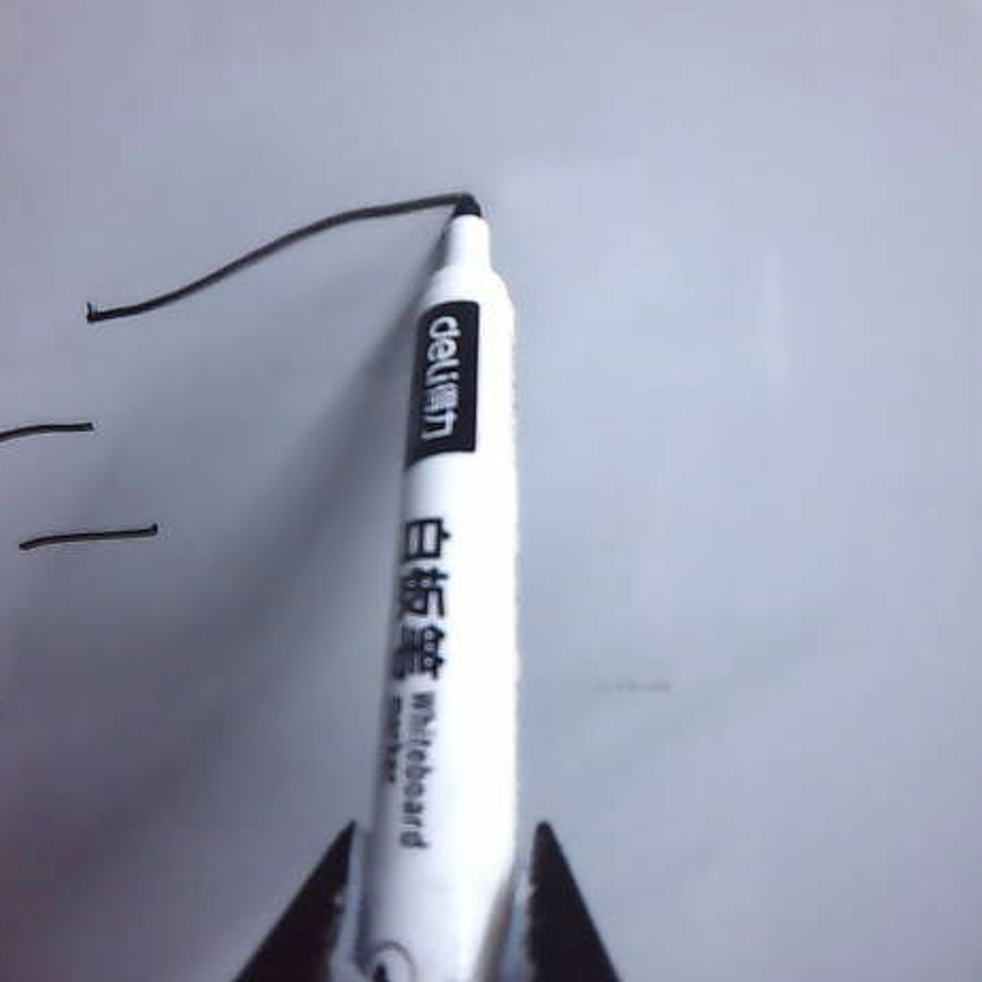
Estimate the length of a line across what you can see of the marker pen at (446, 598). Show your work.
Physical span ≈ 1.5 cm
Endpoints: (395, 594), (518, 605)
Span in the image = sqrt((518 - 395)^2 + (605 - 594)^2) = 123 px
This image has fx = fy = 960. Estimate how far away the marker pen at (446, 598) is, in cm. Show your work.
Distance = focal length * physical span / span in the image = 960 * 1.5 / 123 = 11.7 cm
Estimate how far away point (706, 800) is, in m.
0.249
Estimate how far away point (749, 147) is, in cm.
15.5
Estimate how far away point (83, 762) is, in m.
0.273
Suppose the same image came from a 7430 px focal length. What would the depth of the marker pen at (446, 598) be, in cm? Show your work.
Distance = focal length * physical span / span in the image = 7430 * 1.5 / 123 = 90.6 cm
